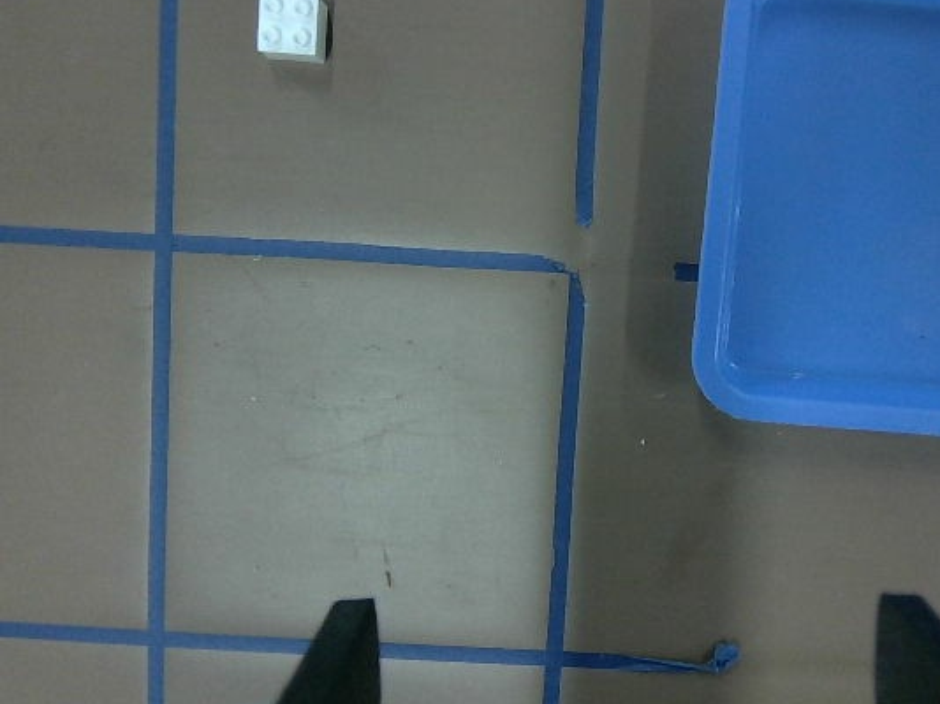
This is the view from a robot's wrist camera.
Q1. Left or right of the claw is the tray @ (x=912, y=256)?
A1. right

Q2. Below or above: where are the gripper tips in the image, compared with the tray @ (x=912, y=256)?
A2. below

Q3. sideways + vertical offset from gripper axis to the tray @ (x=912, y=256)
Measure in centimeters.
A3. 18.5 right, 5.5 up

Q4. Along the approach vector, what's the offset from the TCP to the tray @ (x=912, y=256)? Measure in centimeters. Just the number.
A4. 32.4

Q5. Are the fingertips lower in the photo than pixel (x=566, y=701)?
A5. no

